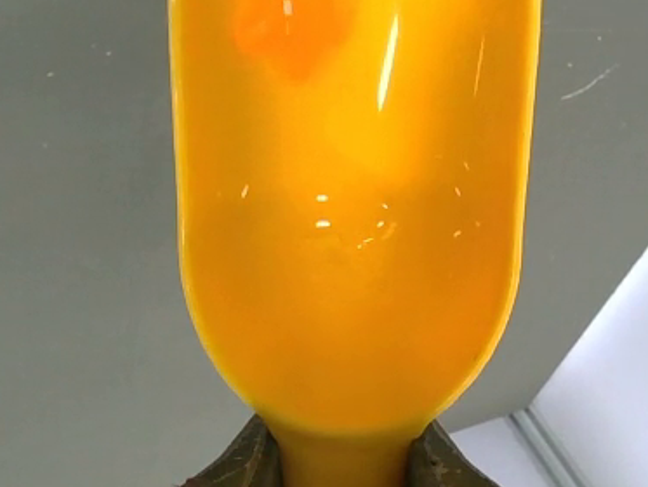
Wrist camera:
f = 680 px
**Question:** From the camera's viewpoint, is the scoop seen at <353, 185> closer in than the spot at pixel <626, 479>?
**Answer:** Yep

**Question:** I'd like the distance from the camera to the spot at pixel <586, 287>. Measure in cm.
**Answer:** 62 cm

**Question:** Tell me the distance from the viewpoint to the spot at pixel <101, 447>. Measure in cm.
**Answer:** 47 cm

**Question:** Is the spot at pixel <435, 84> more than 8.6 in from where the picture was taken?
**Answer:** Nope

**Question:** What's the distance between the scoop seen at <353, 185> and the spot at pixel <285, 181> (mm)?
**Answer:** 10 mm

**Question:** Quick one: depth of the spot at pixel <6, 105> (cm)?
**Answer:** 28 cm

